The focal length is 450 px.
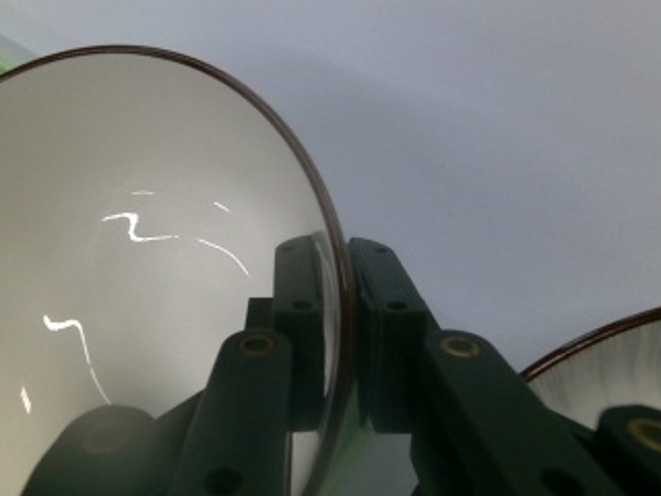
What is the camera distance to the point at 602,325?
0.122 meters

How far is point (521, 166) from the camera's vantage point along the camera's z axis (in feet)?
0.447

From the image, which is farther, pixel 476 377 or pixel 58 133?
pixel 58 133

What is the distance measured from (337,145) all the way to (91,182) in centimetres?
8.0

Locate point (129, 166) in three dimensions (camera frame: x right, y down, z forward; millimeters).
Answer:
(-61, -25, 131)

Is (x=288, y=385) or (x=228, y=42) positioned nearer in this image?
(x=288, y=385)

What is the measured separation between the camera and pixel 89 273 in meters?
0.146

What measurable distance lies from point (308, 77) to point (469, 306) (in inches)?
3.68

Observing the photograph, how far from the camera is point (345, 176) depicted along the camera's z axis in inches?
5.72

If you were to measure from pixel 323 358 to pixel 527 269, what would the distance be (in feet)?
0.253

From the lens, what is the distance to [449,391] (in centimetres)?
6.2

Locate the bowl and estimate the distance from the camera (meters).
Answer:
(60, 300), 0.147 meters

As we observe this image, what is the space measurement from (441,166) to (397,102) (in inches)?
1.05

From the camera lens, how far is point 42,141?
122 millimetres

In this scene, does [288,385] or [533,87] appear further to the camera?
[533,87]

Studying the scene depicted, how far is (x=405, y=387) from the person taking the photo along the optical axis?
0.078 meters

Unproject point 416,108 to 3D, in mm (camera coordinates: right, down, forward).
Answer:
(27, -45, 147)

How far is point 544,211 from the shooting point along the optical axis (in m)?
0.132
